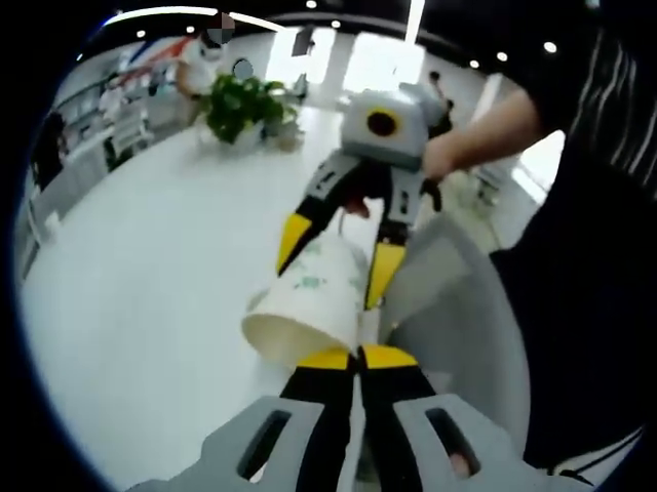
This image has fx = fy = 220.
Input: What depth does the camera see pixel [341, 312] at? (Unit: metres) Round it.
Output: ~0.11 metres
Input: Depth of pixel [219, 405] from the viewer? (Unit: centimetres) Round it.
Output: ~19 centimetres
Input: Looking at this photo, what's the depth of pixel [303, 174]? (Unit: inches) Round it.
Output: ~25 inches
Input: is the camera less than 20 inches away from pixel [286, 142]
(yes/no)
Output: no
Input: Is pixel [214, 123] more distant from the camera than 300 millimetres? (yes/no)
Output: yes
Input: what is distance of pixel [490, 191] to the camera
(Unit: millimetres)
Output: ~2423 millimetres
